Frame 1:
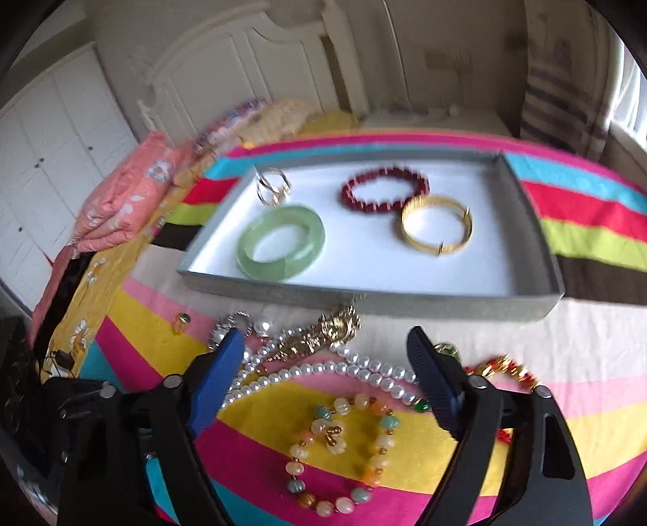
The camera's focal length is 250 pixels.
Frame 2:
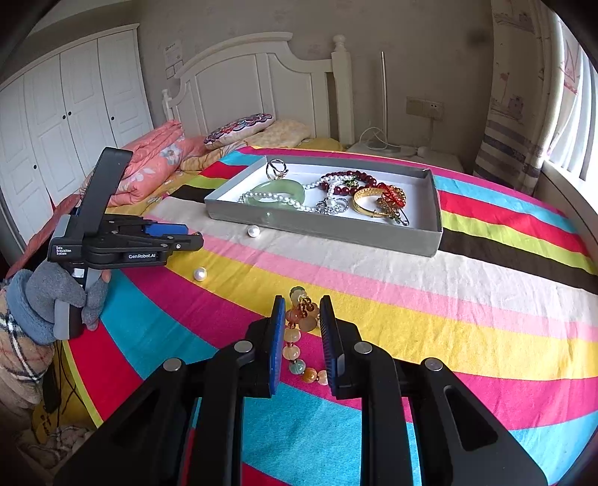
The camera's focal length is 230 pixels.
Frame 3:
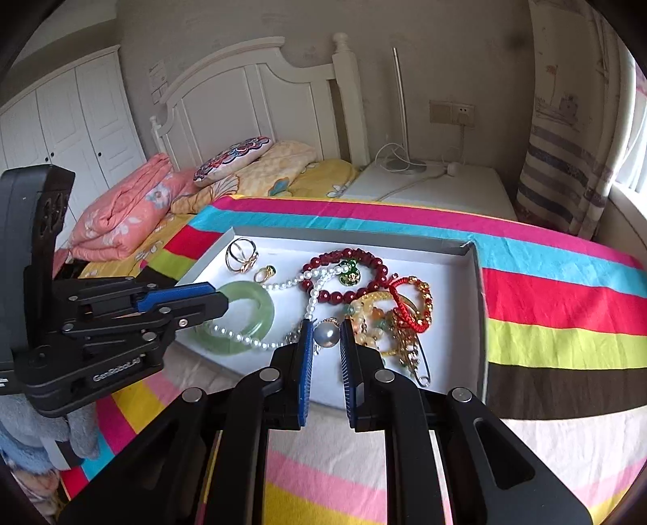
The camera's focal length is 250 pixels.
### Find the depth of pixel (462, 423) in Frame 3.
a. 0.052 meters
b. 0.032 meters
a.

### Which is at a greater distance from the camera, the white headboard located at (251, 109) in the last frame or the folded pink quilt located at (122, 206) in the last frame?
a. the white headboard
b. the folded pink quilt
a.

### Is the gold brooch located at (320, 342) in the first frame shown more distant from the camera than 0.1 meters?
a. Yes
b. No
a.

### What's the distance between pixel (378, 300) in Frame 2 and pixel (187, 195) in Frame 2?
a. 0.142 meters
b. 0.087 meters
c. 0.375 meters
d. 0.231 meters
c.

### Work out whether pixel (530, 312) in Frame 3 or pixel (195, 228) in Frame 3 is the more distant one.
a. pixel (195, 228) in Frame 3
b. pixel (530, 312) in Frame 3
a.

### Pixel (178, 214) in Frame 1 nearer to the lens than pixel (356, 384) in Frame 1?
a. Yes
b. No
b.

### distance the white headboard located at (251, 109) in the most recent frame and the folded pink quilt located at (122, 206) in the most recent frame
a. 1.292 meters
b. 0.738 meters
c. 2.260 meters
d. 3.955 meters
b.

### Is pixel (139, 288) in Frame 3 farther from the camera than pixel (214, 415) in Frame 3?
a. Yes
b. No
a.

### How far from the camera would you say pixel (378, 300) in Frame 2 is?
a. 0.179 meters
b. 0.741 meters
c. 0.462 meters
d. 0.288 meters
a.

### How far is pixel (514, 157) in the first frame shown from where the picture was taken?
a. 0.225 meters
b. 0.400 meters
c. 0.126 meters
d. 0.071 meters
a.

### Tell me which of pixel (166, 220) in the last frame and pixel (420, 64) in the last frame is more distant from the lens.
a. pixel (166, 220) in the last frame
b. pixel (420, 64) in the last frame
a.

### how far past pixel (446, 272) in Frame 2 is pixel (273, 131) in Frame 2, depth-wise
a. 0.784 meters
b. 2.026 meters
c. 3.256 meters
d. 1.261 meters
a.

